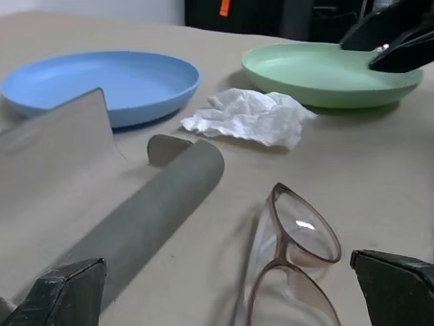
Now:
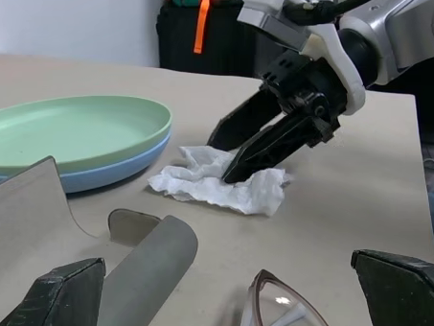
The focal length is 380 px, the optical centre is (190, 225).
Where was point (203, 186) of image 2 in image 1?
[230, 123]
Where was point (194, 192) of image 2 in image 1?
[222, 128]
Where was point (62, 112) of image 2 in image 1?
[99, 62]
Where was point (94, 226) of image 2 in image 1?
[133, 154]
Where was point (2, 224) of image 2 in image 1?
[61, 140]
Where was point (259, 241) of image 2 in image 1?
[277, 170]
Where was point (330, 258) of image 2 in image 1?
[339, 185]
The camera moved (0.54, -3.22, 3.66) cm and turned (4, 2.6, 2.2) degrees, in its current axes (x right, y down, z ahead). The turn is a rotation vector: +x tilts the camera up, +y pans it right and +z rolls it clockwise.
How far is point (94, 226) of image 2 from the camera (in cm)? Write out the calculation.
Same point in image 1: (133, 154)
Lens distortion: small
With the camera's turn undone = (133, 154) rotated by (-4, -2.6, -2.2) degrees = (114, 183)
Parallax in y = 183 − 226 = -43 px
Pixels from centre = 183 − 225 = -42 px
Depth = (focal length × move down − pixels from centre × move ahead) ÷ parallax = (380 × (-3.22) − (-42) × 3.66) ÷ (-43) = (-1223.6 − (-153.72)) ÷ (-43) = -1069.88 ÷ (-43) = 24.9 cm
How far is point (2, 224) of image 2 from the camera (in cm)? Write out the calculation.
Same point in image 1: (61, 140)
Lens distortion: small
With the camera's turn undone = (61, 140) rotated by (-4, -2.6, -2.2) degrees = (41, 172)
Parallax in y = 172 − 224 = -52 px
Pixels from centre = 172 − 225 = -53 px
Depth = (focal length × move down − pixels from centre × move ahead) ÷ parallax = (380 × (-3.22) − (-53) × 3.66) ÷ (-52) = (-1223.6 − (-193.98)) ÷ (-52) = -1029.62 ÷ (-52) = 19.8 cm
